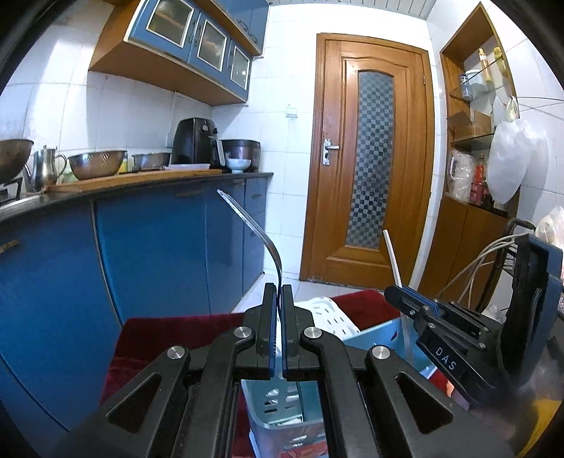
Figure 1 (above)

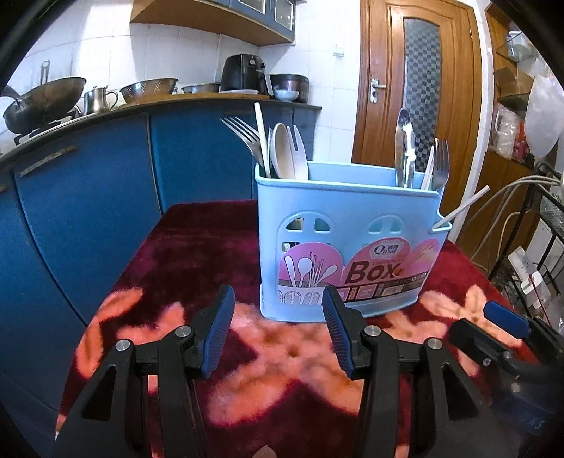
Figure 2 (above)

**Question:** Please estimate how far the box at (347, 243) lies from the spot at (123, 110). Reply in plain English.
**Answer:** Approximately 53.9 cm.

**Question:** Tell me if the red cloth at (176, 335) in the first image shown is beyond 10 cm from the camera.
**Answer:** Yep.

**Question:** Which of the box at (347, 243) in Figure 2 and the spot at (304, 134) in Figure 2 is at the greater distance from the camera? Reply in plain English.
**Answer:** The farther one is the spot at (304, 134) in Figure 2.

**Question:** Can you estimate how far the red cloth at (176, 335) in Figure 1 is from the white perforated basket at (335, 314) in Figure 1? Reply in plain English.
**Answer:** Roughly 26.4 cm in a straight line.

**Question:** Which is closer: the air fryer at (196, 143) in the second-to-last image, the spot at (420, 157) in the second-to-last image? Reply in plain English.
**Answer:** The air fryer at (196, 143) in the second-to-last image.

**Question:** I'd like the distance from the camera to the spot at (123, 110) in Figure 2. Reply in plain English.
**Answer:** The depth is 33.6 cm.

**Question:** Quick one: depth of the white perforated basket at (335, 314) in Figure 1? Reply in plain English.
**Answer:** Approximately 27.9 cm.

